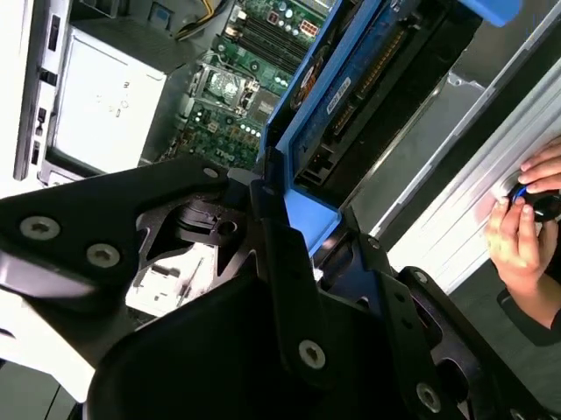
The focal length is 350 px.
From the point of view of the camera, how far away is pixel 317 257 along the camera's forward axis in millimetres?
140

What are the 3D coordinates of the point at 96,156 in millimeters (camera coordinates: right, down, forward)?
(-173, -49, 326)

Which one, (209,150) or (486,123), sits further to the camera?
(209,150)

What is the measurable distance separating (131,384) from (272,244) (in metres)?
0.045

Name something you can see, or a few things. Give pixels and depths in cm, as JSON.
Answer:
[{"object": "disk", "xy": [351, 97], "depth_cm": 12.1}, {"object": "power supply", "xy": [104, 99], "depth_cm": 29.7}, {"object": "motherboard", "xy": [239, 85], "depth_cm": 41.8}]

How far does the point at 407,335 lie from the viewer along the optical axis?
0.084 m

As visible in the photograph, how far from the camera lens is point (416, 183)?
0.315 metres

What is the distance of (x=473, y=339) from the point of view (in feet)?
0.333

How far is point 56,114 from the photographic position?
0.304 m

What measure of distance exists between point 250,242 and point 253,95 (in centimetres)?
36.1

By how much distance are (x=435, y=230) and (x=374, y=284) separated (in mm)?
492

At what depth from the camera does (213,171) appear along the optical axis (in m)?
0.111

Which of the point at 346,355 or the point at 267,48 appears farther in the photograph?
the point at 267,48

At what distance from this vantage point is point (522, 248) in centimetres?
46.5

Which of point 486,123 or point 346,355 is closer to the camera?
point 346,355

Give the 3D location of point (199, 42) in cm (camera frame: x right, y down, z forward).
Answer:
(-9.5, -19.6, 40.7)

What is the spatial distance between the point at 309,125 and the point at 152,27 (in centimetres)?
33.2

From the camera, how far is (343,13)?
0.177 m
